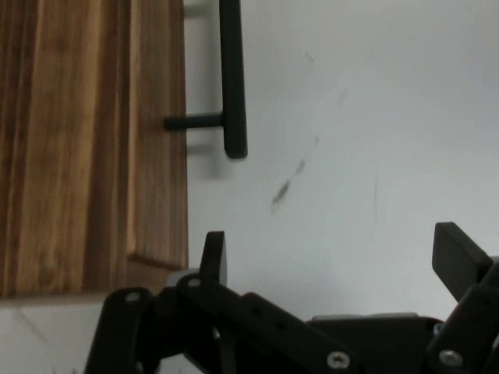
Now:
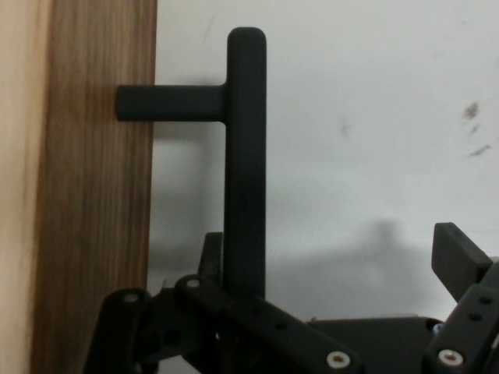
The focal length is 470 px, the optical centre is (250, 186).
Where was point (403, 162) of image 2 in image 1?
[388, 13]
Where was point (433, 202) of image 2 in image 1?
[408, 32]
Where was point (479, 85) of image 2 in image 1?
out of view
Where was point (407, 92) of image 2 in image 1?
out of view
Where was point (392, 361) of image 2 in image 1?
on the gripper
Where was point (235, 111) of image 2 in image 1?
moved
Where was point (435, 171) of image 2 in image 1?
[407, 16]
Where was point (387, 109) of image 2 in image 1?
out of view
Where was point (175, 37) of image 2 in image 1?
out of view
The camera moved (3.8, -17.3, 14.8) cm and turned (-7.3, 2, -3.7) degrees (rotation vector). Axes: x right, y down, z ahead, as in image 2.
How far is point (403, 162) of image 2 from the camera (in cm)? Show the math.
Match in image 1: (388, 13)
Lens distortion: small
Without the rotation = (388, 13) rotated by (7.3, -2, 3.7) degrees = (391, -47)
Disparity in y = -47 - 162 = -209 px
Pixels from centre = -47 - 186 = -233 px
Depth = (focal length * move down - pixels from centre * move ahead) / disparity = (470 * (-17.3) - (-233) * 14.8) / (-209) = (-8131 - (-3448.4)) / (-209) = -4682.6 / (-209) = 22.4 cm
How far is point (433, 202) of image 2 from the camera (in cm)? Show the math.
Match in image 1: (408, 32)
Lens distortion: small
Without the rotation = (408, 32) rotated by (7.3, -2, 3.7) degrees = (409, -25)
Disparity in y = -25 - 202 = -227 px
Pixels from centre = -25 - 186 = -211 px
Depth = (focal length * move down - pixels from centre * move ahead) / disparity = (470 * (-17.3) - (-211) * 14.8) / (-227) = (-8131 - (-3122.8)) / (-227) = -5008.2 / (-227) = 22.1 cm
